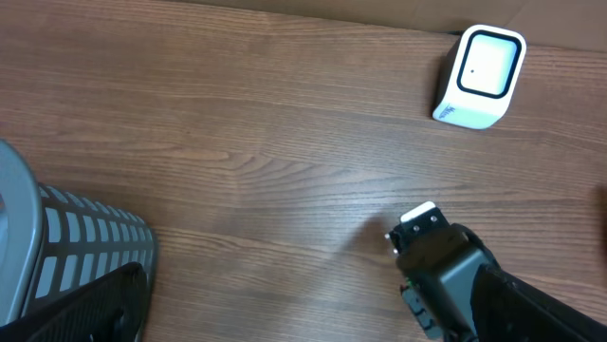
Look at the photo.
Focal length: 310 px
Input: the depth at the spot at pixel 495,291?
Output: ~8.0 cm.
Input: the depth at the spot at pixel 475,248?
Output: ~20.7 cm.
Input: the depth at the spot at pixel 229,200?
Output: ~46.0 cm.
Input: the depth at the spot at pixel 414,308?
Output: ~32.5 cm.
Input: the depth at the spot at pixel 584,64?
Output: ~50.5 cm.
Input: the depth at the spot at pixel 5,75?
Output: ~49.9 cm.
